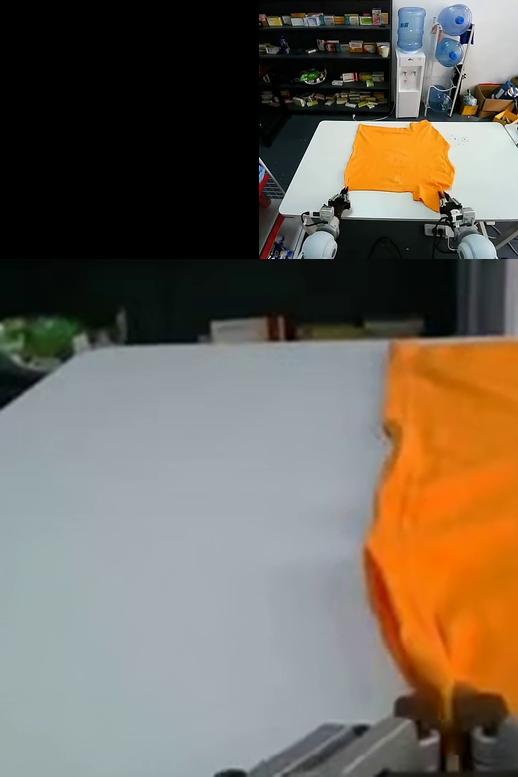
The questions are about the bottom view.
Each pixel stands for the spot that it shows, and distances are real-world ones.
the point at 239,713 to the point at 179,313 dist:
1.76 m
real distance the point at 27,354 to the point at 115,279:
0.30 m
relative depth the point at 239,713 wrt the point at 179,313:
-1.66 m
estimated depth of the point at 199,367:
0.60 m
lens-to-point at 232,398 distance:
0.53 m
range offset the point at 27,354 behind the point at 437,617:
1.50 m
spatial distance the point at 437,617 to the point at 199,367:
0.39 m
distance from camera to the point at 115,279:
1.88 m
